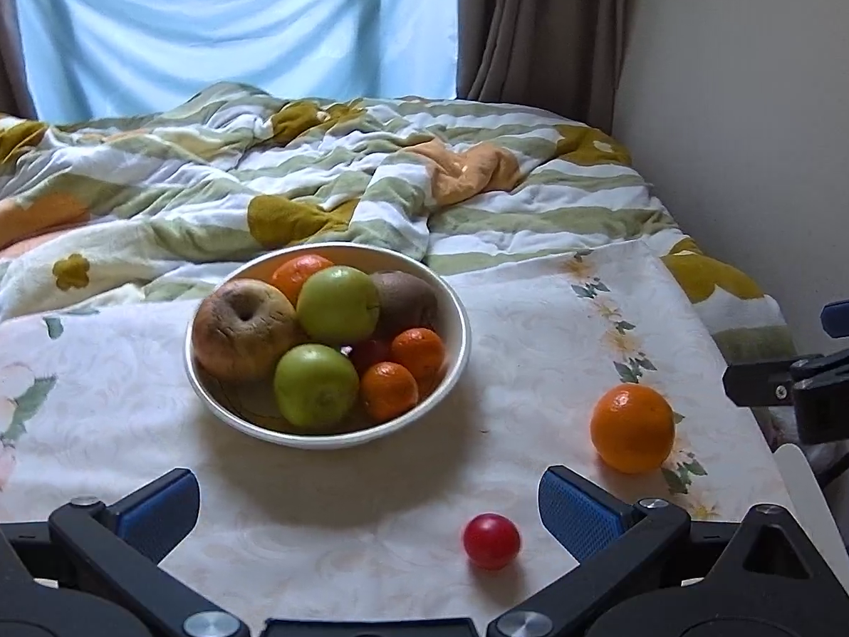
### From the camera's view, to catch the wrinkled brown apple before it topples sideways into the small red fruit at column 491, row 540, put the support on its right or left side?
right

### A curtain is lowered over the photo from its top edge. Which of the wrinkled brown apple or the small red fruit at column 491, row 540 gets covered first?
the wrinkled brown apple

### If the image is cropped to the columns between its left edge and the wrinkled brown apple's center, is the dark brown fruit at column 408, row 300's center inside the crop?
no

